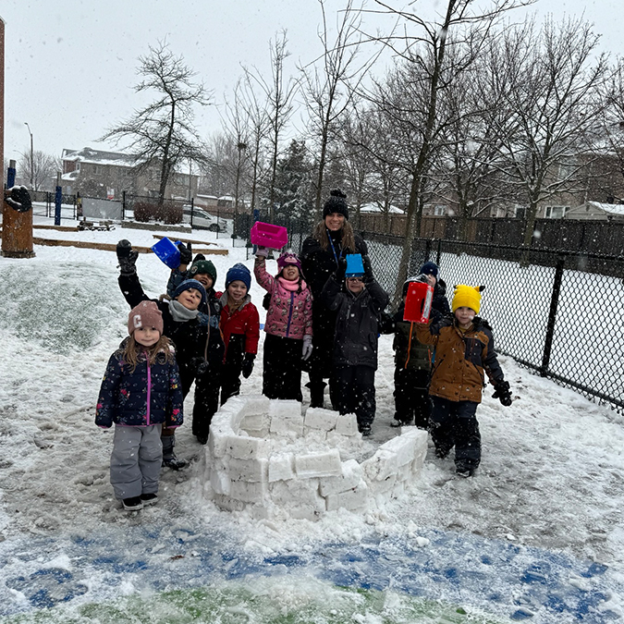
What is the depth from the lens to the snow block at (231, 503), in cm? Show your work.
Edge pixels: (213, 498), (244, 508)
True size across the view ≈ 20.6 cm
Size in pixels = √((244 - 213)² + (508 - 498)²) = 33 px
Focal length ≈ 530 px
Distance from the camera = focal length × true size / size in pixels = 530 × 20.6 / 33 = 330.8 cm
